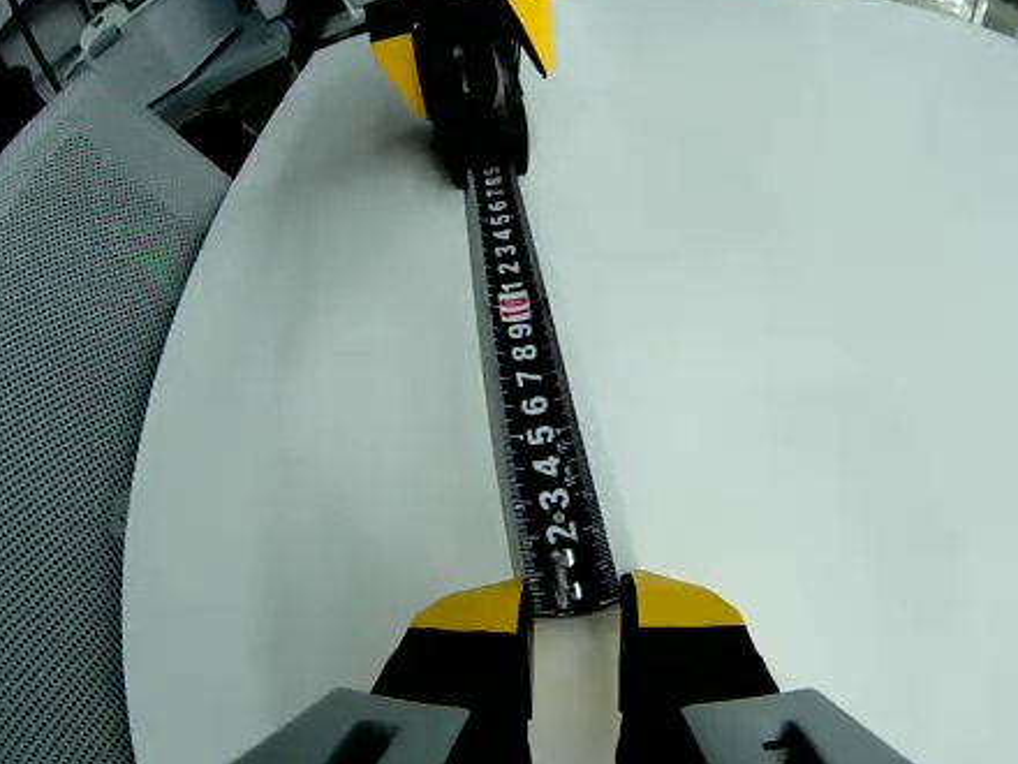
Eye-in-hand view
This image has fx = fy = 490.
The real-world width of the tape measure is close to 25 mm.
